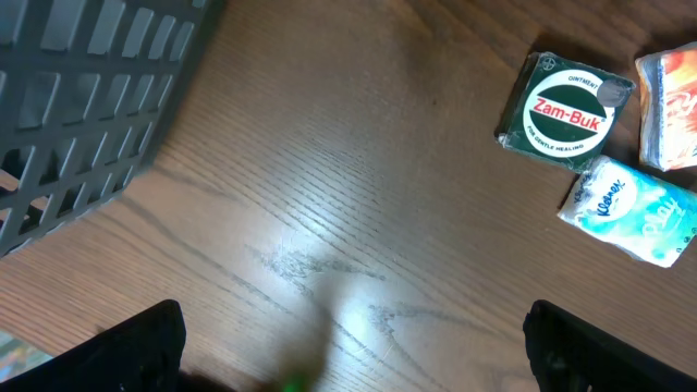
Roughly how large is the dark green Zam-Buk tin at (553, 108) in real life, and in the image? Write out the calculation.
Real size ≈ 6.5 cm
Edge pixels: (513, 95), (611, 128)
Apparent size = √((611 − 513)² + (128 − 95)²) = 103 px
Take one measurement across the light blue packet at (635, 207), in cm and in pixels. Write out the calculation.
Real size ≈ 5.0 cm
Edge pixels: (616, 245), (651, 176)
Apparent size = √((651 − 616)² + (245 − 176)²) = 77 px
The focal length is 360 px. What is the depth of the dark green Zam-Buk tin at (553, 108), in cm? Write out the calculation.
Depth = focal length × real size / apparent size = 360 × 6.5 / 103 = 22.7 cm
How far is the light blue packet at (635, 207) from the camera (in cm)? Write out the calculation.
Depth = focal length × real size / apparent size = 360 × 5.0 / 77 = 23.4 cm
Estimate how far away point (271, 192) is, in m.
0.297
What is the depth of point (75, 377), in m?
0.063
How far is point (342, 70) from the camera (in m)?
0.264
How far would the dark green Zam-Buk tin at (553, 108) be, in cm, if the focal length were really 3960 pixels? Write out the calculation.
Depth = focal length × real size / apparent size = 3960 × 6.5 / 103 = 249.9 cm
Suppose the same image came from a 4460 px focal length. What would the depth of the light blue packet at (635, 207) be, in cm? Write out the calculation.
Depth = focal length × real size / apparent size = 4460 × 5.0 / 77 = 289.6 cm
